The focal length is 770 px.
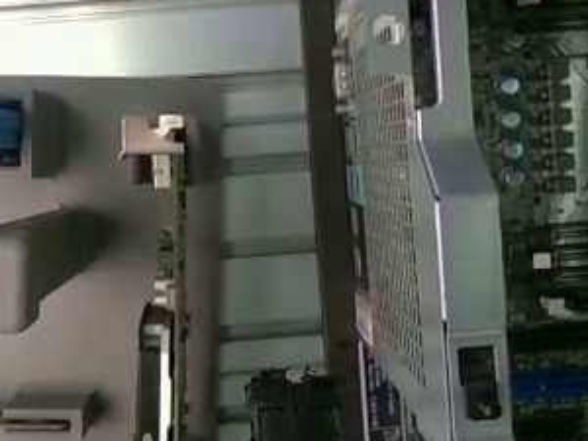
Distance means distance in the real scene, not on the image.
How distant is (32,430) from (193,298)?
0.302 feet

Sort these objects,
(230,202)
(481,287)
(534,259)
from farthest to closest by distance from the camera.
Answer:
(230,202) > (534,259) > (481,287)

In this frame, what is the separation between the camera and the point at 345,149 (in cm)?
35.3

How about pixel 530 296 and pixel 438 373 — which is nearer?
pixel 438 373

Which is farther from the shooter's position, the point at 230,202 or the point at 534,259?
the point at 230,202

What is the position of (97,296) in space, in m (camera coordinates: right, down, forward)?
(-0.093, 0.036, 0.362)

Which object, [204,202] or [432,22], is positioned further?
[204,202]

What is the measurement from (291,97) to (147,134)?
0.450 ft

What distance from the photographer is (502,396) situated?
0.689 feet

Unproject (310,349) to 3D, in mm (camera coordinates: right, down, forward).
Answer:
(8, 62, 377)

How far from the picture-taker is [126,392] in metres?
0.37

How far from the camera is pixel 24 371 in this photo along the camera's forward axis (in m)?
0.36

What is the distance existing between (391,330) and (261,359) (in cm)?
11.0

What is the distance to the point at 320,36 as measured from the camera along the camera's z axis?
0.35 meters

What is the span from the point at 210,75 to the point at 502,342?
0.676 feet

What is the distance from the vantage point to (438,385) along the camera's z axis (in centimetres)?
21.8

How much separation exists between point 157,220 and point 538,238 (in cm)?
17.4

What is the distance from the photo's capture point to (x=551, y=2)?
1.141ft

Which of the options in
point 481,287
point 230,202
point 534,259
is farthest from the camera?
point 230,202

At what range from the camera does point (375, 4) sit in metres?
0.21

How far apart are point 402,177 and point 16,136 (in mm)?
168

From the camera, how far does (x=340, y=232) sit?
355 millimetres

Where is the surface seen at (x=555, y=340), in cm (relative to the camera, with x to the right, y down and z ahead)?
(11.9, 5.4, 36.3)
